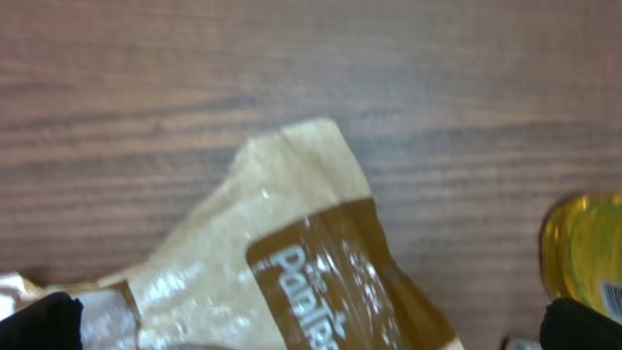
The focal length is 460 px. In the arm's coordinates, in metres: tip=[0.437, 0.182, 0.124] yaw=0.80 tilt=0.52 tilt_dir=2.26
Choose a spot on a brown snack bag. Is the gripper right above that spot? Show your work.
Brown snack bag: pixel (272, 286)
Going straight down, the gripper lands at: (309, 259)
Gap right in the image ≈ -0.014 m
Gap up in the image ≈ -0.011 m
Image right, in the arm's axes = (cos(yaw), sin(yaw)) = (cos(0.80), sin(0.80)) = (0.697, 0.717)
Image up, in the arm's axes = (-sin(yaw), cos(yaw)) = (-0.717, 0.697)
Move = gap right × image right + gap up × image up = -0.014 × (0.697, 0.717) + (-0.011) × (-0.717, 0.697) = (-0.002, -0.018) m
Goal = tip + move = (0.437, 0.182) + (-0.002, -0.018) = (0.435, 0.164) m
Distance to move = √((-0.002)² + (-0.018)²) = 0.018 m
Lined up (within 0.02 m)? 0.018 < 0.02, so yes
